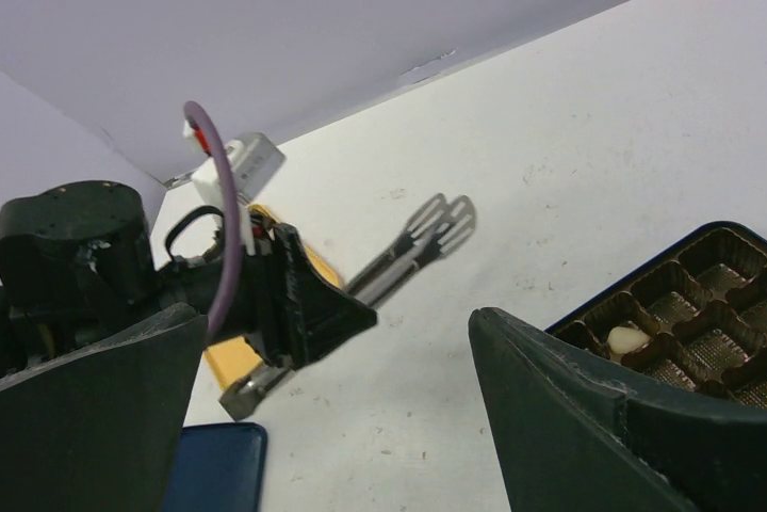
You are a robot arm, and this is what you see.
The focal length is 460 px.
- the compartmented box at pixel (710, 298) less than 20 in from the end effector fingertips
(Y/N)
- Y
